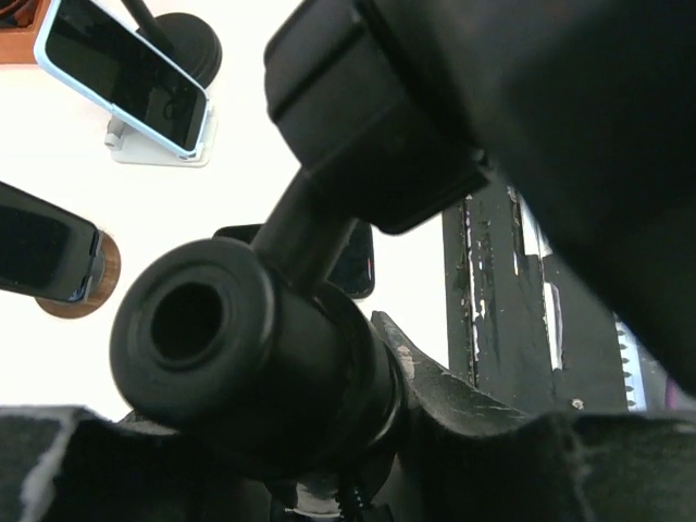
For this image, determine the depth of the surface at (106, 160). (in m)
0.488 m
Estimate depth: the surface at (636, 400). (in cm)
37.0 cm
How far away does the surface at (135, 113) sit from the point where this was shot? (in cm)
39.1 cm
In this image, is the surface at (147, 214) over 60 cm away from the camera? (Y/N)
N
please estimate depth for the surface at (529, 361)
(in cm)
38.7 cm
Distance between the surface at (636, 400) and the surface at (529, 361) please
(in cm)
8.3 cm
